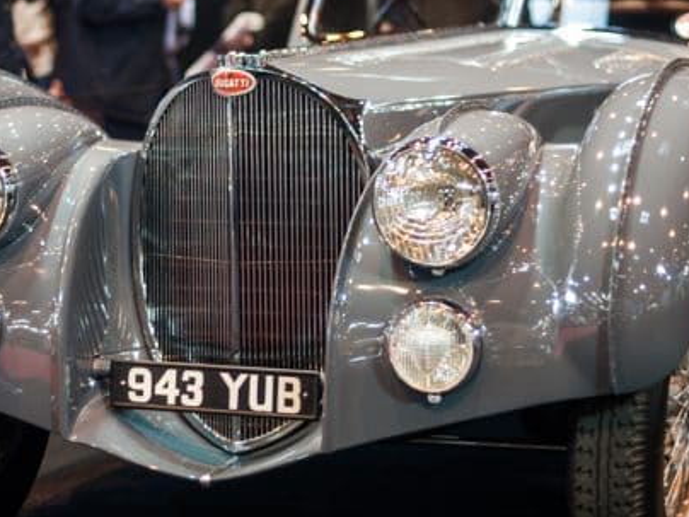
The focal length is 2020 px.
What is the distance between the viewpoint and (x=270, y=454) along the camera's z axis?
440 cm

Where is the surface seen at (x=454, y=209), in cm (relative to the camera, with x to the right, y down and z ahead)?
(23, -10, 420)

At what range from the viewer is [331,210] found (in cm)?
458

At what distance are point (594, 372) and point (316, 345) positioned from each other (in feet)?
2.45

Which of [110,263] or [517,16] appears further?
[517,16]

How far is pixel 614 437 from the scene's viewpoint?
420 cm

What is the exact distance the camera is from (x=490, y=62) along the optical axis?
17.2 ft

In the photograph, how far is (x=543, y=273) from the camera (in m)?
4.17

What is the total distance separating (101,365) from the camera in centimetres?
452

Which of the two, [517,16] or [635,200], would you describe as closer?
[635,200]

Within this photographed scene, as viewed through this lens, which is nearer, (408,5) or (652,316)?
(652,316)

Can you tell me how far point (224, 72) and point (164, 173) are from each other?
0.97 ft

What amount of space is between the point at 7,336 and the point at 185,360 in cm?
43

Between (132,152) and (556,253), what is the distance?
1.13 m

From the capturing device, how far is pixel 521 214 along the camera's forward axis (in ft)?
13.9

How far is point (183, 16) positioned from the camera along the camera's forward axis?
33.6 feet

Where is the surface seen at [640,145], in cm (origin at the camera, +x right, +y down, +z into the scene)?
(62, -24, 431)

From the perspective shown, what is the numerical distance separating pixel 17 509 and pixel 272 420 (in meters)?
0.90

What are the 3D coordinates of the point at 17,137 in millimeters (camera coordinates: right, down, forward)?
(-759, -281, 4669)

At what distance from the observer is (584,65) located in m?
5.31

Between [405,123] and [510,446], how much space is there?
77 centimetres
